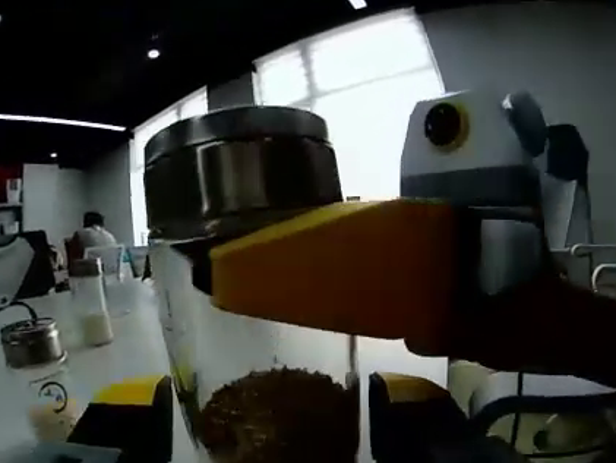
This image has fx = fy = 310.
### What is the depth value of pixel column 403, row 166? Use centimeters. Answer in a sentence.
It's about 16 cm away.

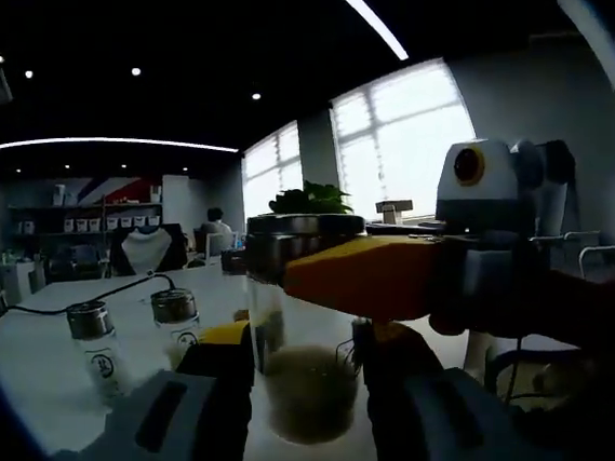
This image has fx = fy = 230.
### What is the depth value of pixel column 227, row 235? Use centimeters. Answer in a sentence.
It's about 261 cm away.

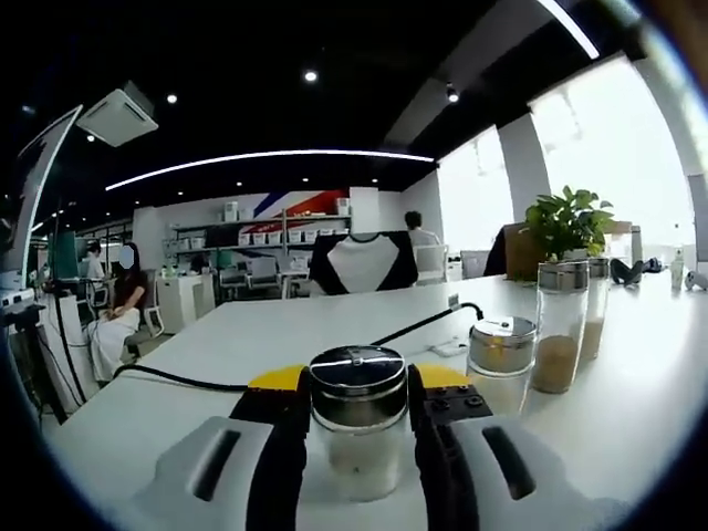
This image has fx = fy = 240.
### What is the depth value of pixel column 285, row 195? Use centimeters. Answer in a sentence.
It's about 480 cm away.

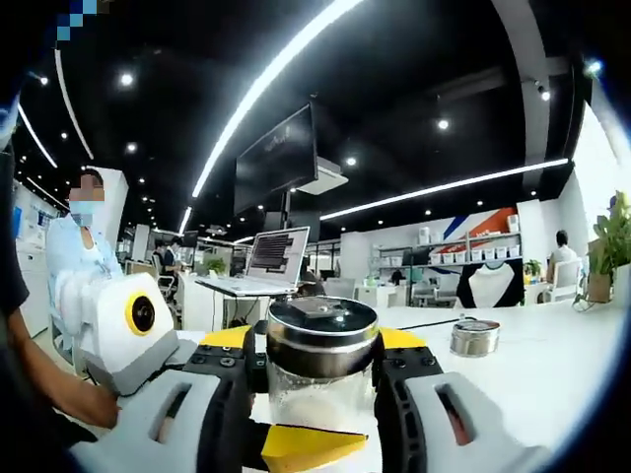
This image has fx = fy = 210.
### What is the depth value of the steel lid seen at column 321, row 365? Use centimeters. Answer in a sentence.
It's about 8 cm away.

